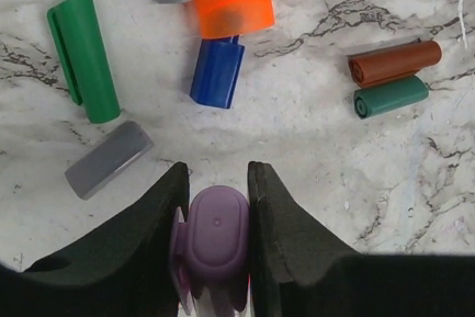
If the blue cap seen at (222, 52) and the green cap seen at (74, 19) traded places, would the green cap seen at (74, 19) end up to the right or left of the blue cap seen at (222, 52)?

right

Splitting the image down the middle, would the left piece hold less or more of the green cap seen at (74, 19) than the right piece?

more

